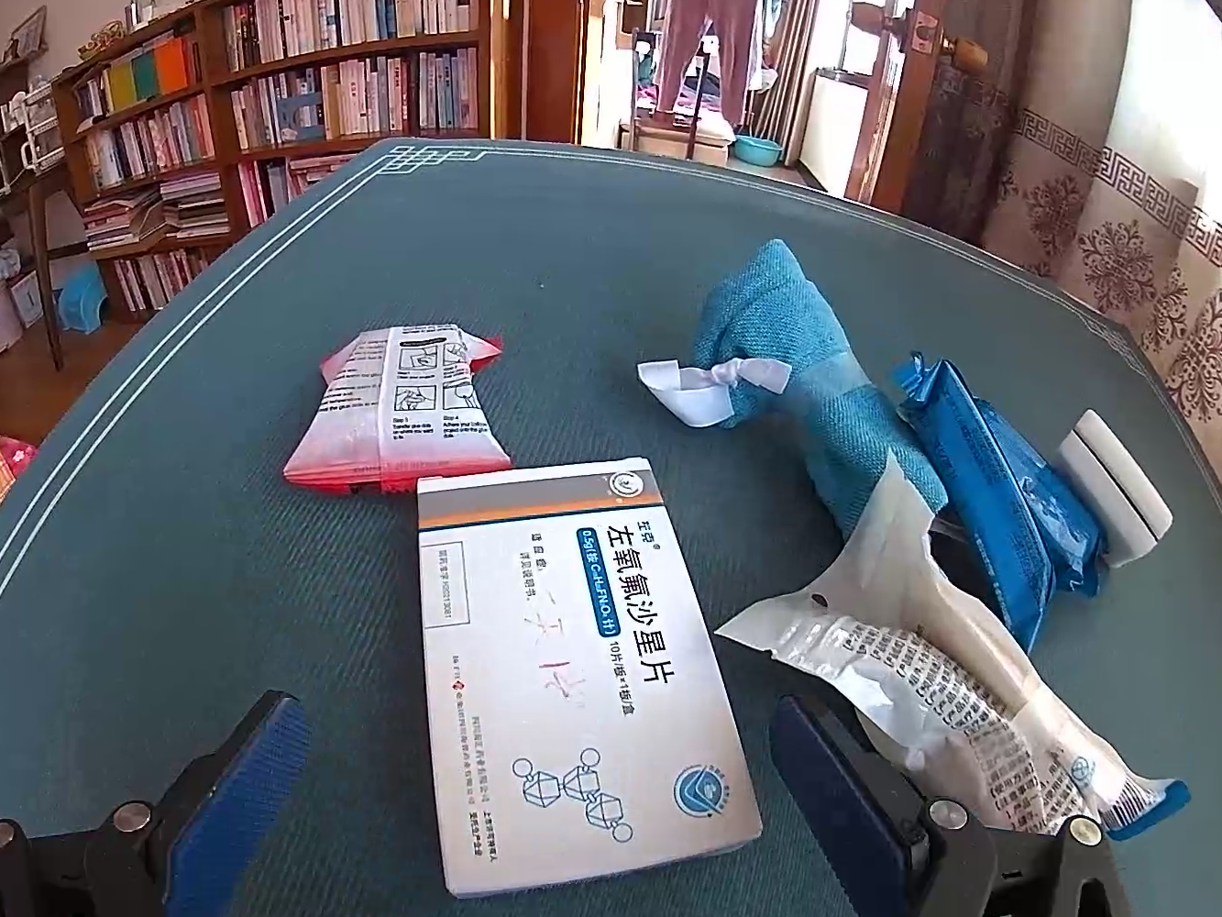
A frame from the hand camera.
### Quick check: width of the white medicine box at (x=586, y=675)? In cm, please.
6.2 centimeters

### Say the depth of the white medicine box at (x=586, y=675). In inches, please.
4.5 inches

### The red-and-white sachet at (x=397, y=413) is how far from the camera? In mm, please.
153 millimeters

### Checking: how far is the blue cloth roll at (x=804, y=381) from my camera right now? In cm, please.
15.2 centimeters

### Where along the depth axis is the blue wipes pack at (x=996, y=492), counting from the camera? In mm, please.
122 millimeters

